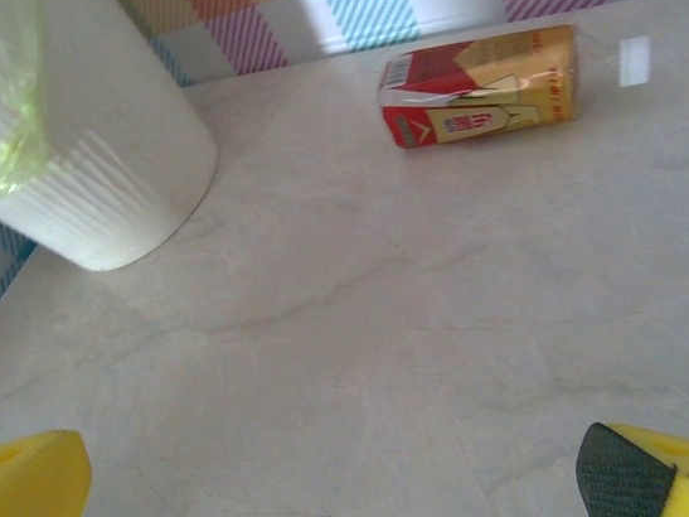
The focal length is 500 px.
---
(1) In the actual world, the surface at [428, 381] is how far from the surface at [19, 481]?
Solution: 10.3 in
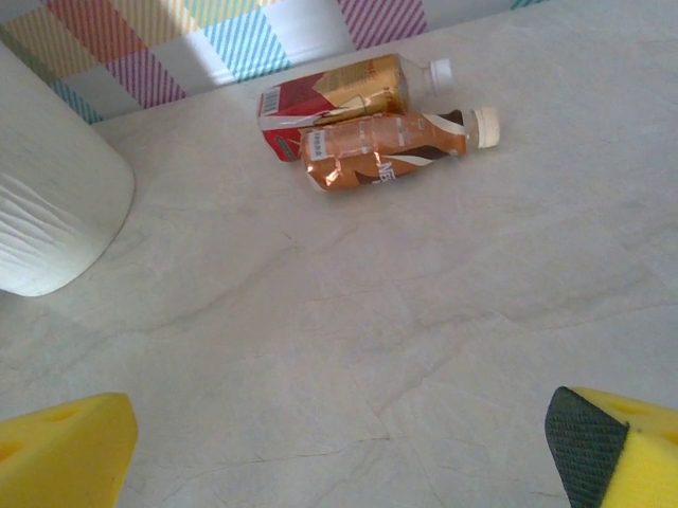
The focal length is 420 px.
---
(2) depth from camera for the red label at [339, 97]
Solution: 14.6 in
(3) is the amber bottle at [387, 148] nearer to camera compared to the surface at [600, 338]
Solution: nope
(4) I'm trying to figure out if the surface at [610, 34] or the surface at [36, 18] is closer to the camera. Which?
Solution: the surface at [610, 34]
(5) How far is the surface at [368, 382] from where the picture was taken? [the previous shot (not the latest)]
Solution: 12.8 in
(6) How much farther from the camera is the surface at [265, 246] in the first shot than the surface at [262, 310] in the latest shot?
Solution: 2.9 in
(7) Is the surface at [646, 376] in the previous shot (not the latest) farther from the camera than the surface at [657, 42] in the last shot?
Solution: nope
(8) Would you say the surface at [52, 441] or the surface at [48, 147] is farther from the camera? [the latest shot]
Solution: the surface at [48, 147]
